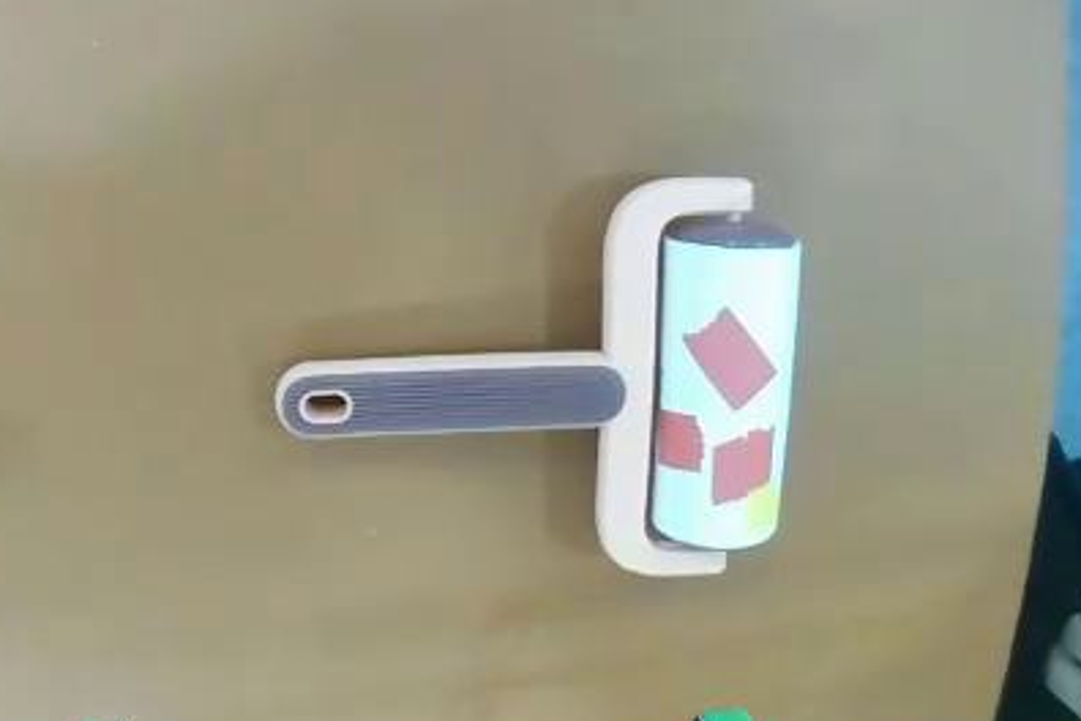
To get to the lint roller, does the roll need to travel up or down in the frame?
down

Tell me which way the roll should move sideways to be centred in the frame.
left

